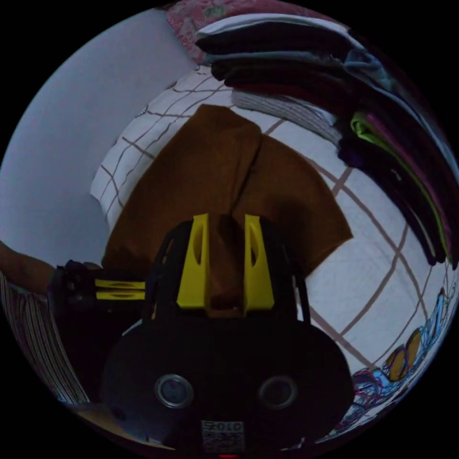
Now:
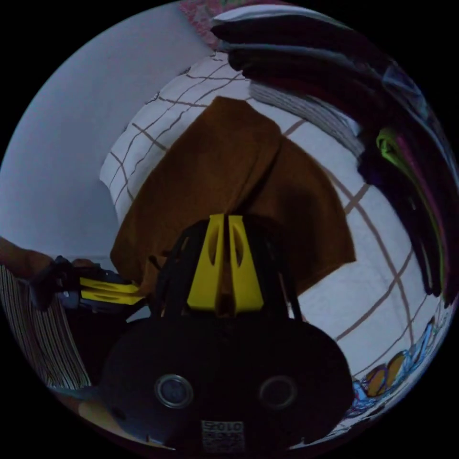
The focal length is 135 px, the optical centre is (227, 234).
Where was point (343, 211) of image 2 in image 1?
[331, 194]
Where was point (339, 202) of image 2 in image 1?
[326, 186]
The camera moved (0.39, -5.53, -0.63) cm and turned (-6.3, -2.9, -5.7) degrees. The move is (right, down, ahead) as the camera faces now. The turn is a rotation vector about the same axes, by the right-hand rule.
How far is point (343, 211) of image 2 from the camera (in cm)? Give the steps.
Same point in image 1: (331, 194)
Lens distortion: too large to triangulate
Depth ≈ 28.5 cm
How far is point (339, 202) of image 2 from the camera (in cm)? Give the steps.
Same point in image 1: (326, 186)
Lens distortion: too large to triangulate
Depth ≈ 29.0 cm
